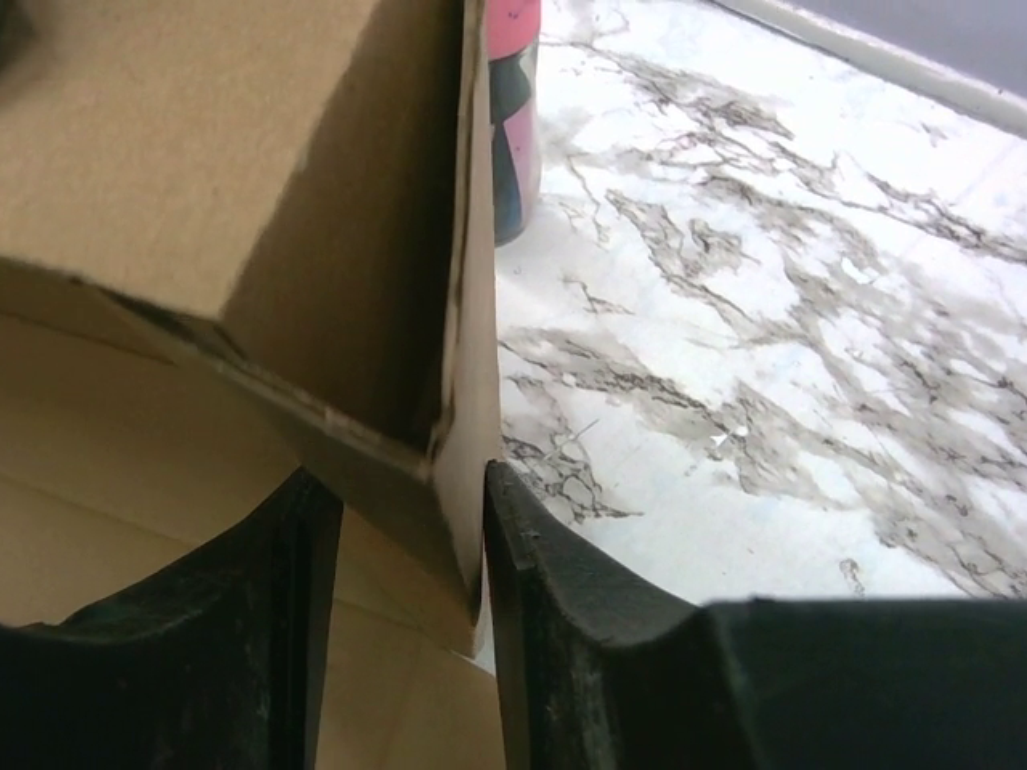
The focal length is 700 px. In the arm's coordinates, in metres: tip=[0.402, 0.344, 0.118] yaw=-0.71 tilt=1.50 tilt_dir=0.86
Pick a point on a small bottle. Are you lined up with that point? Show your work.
Small bottle: at (512, 95)
Where the gripper would land if lowered straight down: (441, 620)
Error right in the image ≈ 0.034 m
Error up in the image ≈ 0.166 m
Image right, in the arm's axes = (cos(yaw), sin(yaw)) = (cos(-0.71), sin(-0.71)) = (0.758, -0.652)
Image up, in the arm's axes = (-sin(yaw), cos(yaw)) = (0.652, 0.758)
Move = error right × image right + error up × image up = 0.034 × (0.758, -0.652) + 0.166 × (0.652, 0.758) = (0.134, 0.104) m
Target = tip + move = (0.402, 0.344) + (0.134, 0.104) = (0.536, 0.448) m
Length of the move = √(0.134² + 0.104²) = 0.170 m
Lined up (within 0.02 m)? 0.170 ≥ 0.02, so no
